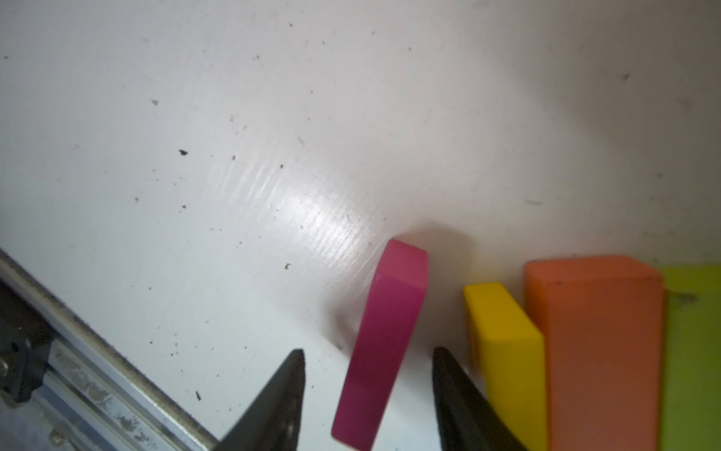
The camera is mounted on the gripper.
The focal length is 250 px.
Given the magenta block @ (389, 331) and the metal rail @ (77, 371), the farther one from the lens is the metal rail.
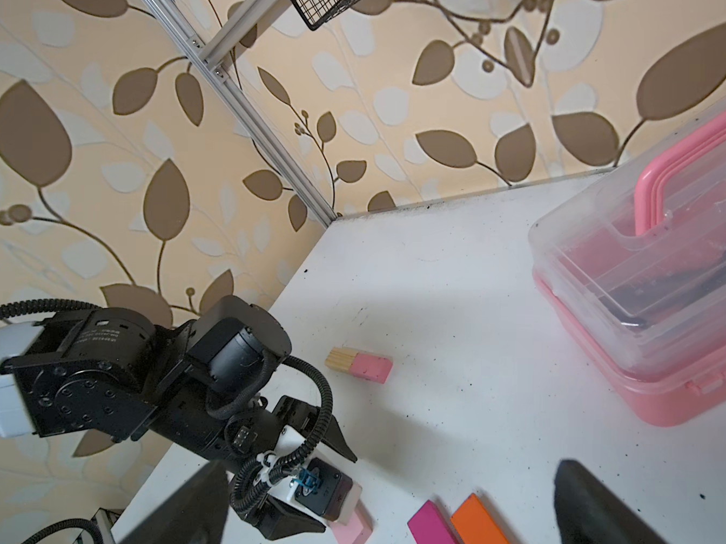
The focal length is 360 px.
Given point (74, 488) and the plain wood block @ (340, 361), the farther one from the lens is point (74, 488).
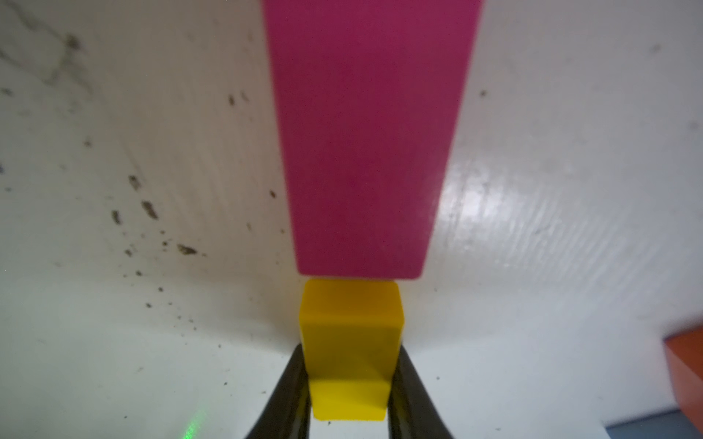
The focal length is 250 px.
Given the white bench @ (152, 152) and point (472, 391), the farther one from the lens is point (472, 391).
